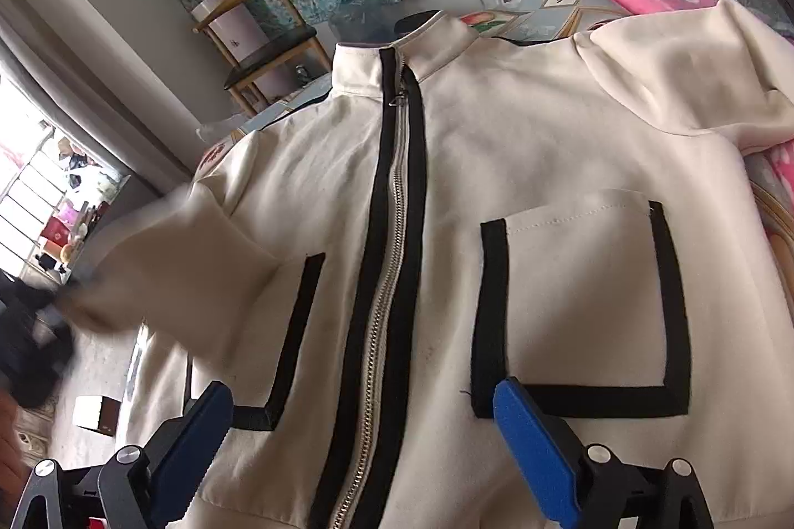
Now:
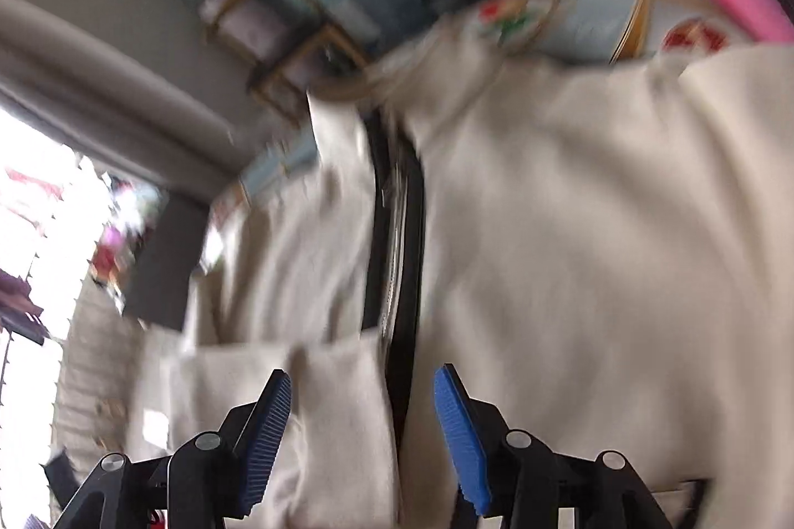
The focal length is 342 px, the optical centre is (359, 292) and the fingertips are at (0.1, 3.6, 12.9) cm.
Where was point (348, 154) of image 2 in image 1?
[362, 80]
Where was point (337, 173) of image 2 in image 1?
[348, 97]
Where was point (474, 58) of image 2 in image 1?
[461, 30]
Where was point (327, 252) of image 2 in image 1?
[340, 139]
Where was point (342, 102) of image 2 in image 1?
[364, 46]
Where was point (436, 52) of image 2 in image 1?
[435, 24]
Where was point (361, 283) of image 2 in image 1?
[374, 146]
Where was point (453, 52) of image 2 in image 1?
[446, 26]
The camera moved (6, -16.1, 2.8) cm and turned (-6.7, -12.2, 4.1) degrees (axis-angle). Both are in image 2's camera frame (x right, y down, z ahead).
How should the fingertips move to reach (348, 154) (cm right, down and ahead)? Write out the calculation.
Same point in image 1: (362, 80)
Lens distortion: too large to triangulate
Depth by eye ≈ 25.6 cm
Right of the camera ≈ -0.9 cm
Down from the camera ≈ -11.0 cm
From the fingertips = (right, down, depth) - fingertips = (-0.9, -11.0, 25.6) - (0.1, 3.6, 12.9) = (-1.0, -14.6, 12.7) cm
Is that point where the fingertips would close? no
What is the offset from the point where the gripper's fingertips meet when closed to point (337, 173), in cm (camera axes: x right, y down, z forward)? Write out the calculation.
Same point in image 1: (348, 97)
Lens distortion: too large to triangulate
Depth by eye ≈ 28.9 cm
Right of the camera ≈ -1.9 cm
Down from the camera ≈ -10.6 cm
From the fingertips = (right, down, depth) - fingertips = (-1.9, -10.6, 28.9) - (0.1, 3.6, 12.9) = (-2.0, -14.2, 16.0) cm
Is that point where the fingertips would close? no
